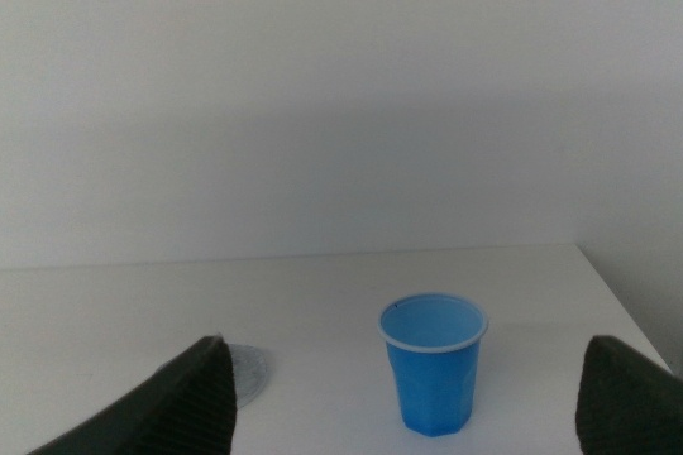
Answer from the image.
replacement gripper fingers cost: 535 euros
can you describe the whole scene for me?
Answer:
a blue cup stands upright on a plain white surface, with pale walls behind it and to the right. two dark gripper fingers reach in from the bottom corners, and the left one partly covers a flat, grey, rounded object.
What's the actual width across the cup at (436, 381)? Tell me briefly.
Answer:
I'd estimate 5.7cm.
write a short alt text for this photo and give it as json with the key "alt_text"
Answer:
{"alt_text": "a blue cup standing on a white surface between two dark gripper fingers, with a flat grey round object partly hidden at the left"}
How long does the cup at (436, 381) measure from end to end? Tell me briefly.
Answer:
I'd put the cup at (436, 381) at 9.2cm.
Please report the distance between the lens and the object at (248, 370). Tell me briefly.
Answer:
45.2cm from the camera.
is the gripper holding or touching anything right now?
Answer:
no, the gripper's fingers are open and don't seem to be holding anything.
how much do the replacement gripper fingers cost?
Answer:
they cost 535 euros.
